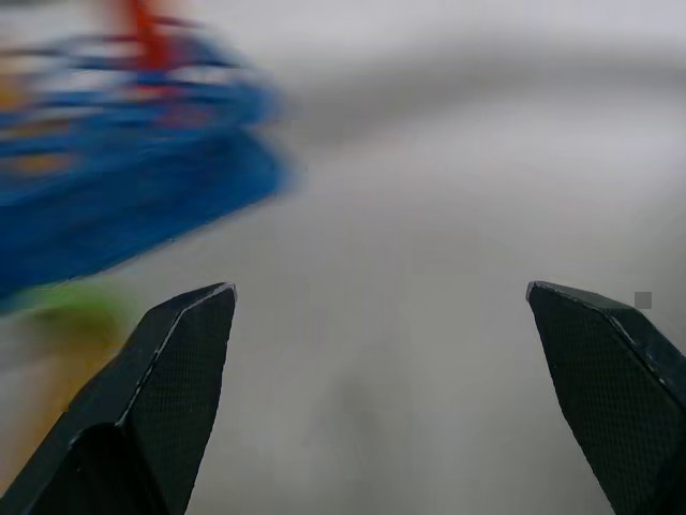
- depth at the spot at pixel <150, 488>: 6.0 cm
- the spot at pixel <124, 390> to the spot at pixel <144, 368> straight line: 0.4 cm
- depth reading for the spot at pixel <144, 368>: 6.2 cm
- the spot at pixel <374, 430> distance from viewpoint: 13.0 cm
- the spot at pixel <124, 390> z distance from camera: 5.9 cm
